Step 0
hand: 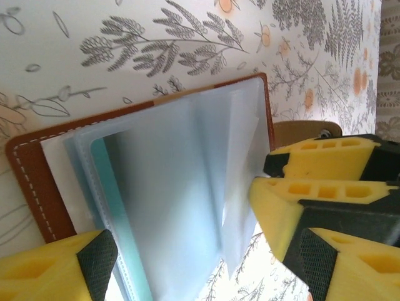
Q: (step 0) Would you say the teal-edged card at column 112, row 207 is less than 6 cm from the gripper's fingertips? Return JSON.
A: {"result": true}
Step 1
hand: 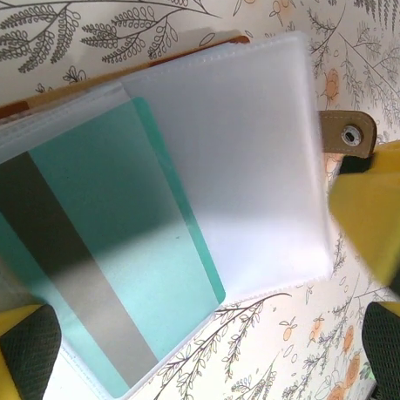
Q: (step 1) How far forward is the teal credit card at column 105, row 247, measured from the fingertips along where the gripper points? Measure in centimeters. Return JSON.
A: {"result_cm": 1.5}
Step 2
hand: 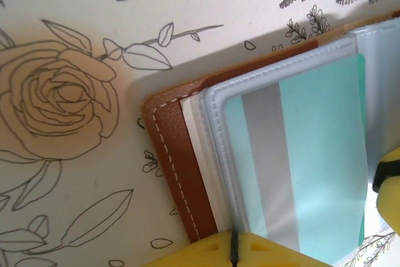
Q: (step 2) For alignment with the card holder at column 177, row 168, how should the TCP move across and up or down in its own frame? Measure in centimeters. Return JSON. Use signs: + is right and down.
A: {"right_cm": -1.6, "down_cm": -3.2}
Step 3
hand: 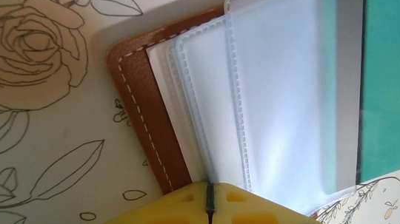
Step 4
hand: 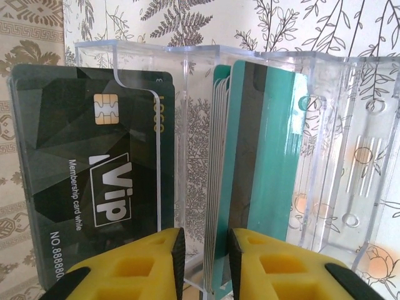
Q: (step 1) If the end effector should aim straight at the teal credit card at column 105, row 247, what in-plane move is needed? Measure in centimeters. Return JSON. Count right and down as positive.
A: {"right_cm": -3.1, "down_cm": -1.4}
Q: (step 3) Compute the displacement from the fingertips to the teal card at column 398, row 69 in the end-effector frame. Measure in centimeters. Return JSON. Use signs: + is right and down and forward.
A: {"right_cm": 7.2, "down_cm": -3.2, "forward_cm": 3.3}
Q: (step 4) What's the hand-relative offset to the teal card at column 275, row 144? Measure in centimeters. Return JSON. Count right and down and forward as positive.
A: {"right_cm": 2.8, "down_cm": -3.1, "forward_cm": 2.0}
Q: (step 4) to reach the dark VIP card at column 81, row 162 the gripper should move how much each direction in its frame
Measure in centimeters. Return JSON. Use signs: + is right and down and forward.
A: {"right_cm": -4.6, "down_cm": -2.9, "forward_cm": 0.9}
